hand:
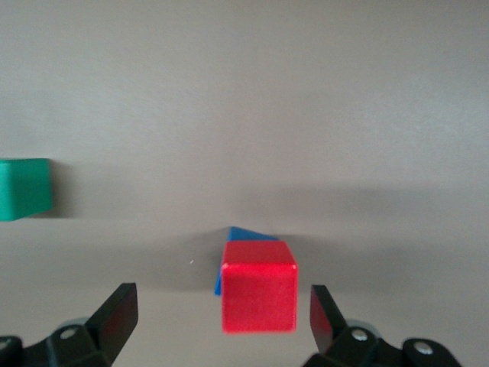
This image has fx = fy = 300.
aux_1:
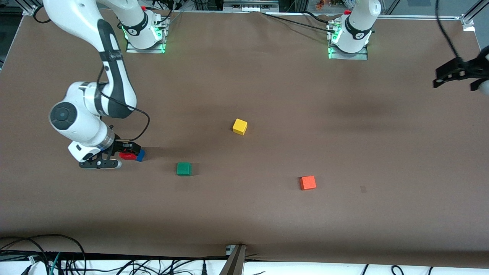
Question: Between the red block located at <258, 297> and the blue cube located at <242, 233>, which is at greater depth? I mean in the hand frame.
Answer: the blue cube

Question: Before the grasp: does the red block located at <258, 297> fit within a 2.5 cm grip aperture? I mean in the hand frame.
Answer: no

